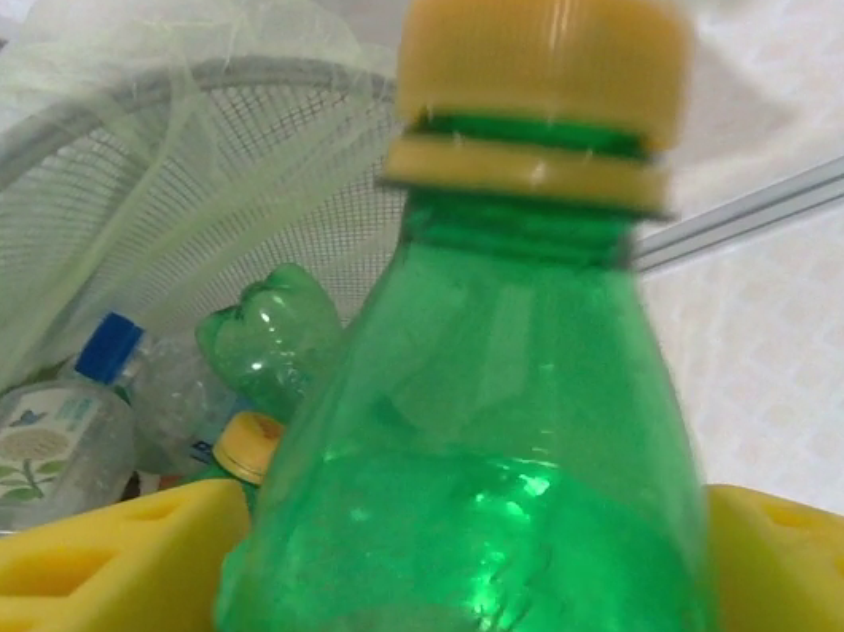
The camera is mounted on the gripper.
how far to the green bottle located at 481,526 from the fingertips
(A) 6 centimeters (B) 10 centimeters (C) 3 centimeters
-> C
